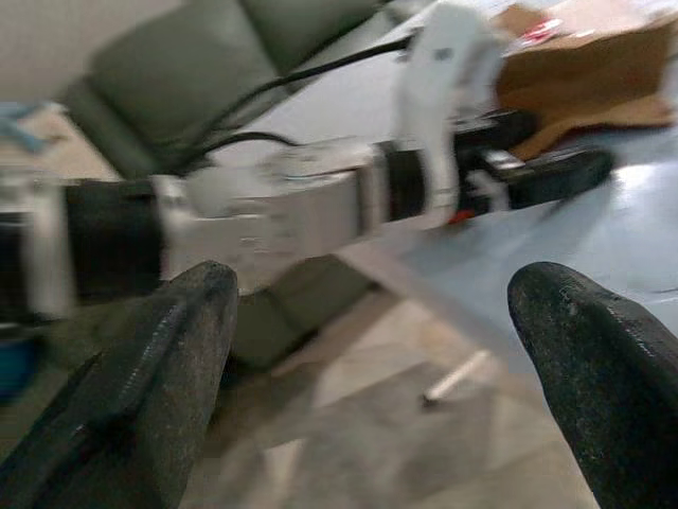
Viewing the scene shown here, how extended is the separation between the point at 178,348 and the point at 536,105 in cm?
29.3

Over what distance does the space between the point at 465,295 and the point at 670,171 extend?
12.5cm

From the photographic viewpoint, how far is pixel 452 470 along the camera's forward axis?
83.4cm

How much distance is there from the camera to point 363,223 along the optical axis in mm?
214

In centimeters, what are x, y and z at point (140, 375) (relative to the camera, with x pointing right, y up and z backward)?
(-2.8, -1.8, -6.0)

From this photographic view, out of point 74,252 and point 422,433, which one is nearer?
point 74,252

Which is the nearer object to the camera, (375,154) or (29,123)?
(375,154)

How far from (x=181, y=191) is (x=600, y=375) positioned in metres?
0.159

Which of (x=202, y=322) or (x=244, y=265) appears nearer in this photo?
(x=202, y=322)

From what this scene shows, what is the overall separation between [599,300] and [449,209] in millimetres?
154

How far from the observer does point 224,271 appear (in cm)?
9.3

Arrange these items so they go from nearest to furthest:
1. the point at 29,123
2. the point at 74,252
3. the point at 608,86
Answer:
1. the point at 74,252
2. the point at 608,86
3. the point at 29,123

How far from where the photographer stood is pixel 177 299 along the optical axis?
0.074 meters

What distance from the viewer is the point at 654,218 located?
7.96 inches

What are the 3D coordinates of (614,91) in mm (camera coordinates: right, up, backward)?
(174, 100, -268)

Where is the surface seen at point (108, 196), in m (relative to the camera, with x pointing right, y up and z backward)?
(-0.091, 0.021, -0.169)

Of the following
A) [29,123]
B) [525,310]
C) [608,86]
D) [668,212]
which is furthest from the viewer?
[29,123]

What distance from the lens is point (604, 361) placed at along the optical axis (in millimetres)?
68

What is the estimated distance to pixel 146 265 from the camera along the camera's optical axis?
6.78 inches

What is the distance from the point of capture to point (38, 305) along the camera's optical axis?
15.6 centimetres

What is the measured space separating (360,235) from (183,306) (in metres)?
0.149

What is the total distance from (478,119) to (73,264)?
21.9 centimetres

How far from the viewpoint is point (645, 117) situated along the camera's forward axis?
9.93 inches
